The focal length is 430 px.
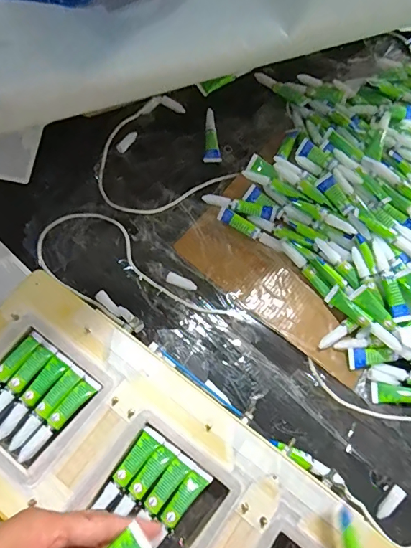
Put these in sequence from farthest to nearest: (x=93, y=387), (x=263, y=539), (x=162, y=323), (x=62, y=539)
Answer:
(x=162, y=323)
(x=93, y=387)
(x=263, y=539)
(x=62, y=539)

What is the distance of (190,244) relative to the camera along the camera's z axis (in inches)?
18.31

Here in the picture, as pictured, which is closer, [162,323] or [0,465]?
[0,465]

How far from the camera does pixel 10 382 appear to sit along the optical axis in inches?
14.65

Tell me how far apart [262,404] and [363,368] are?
106 mm

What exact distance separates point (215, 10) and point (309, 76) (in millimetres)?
214

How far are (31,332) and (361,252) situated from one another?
1.070 feet

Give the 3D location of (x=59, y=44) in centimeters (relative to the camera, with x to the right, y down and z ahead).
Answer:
(-11.5, -18.1, 33.7)

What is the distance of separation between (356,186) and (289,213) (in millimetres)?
76

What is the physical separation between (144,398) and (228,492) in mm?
102

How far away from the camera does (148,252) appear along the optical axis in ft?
1.50

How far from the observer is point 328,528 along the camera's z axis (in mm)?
347

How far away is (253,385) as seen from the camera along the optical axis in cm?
42.1

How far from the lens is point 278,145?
19.90 inches

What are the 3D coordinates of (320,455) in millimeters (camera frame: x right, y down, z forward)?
(105, 167, 399)

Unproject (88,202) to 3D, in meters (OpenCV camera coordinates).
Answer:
(-0.130, -0.079, 0.477)

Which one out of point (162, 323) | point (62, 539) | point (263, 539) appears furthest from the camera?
point (162, 323)

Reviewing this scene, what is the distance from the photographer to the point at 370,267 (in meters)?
0.43

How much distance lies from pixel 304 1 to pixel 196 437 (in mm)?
389

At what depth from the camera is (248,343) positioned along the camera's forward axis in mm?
434

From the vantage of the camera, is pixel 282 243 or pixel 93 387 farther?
pixel 282 243

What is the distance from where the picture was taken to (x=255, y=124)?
0.53 metres

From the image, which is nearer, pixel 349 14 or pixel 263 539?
pixel 263 539
